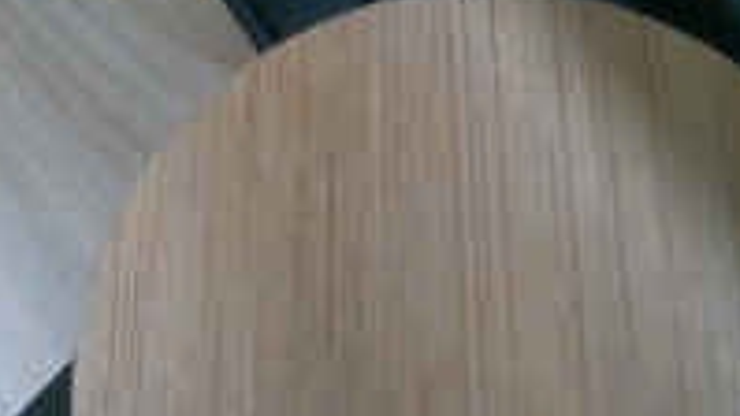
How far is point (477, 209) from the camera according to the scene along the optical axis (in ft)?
0.202

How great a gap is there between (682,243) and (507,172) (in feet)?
0.046

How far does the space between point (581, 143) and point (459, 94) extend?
1.0 cm

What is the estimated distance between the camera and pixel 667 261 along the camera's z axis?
59 mm

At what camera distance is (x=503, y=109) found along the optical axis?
0.209ft

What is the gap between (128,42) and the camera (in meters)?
0.243

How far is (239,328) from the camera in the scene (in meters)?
0.060

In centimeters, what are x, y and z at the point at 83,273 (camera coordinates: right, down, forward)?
(-7.7, 1.8, 22.0)

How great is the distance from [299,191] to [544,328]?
0.021 meters

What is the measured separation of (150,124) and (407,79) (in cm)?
18.3

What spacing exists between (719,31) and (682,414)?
0.216 m

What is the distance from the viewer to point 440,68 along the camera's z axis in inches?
2.56

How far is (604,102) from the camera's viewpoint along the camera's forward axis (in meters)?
0.063

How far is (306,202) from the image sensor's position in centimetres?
6.2

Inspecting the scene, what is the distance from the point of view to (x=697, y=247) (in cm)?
6.0

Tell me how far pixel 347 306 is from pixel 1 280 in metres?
0.187

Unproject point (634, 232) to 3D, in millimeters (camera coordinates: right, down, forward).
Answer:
(20, 2, 60)

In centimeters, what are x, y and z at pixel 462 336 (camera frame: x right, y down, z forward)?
(0.7, 0.9, 5.8)
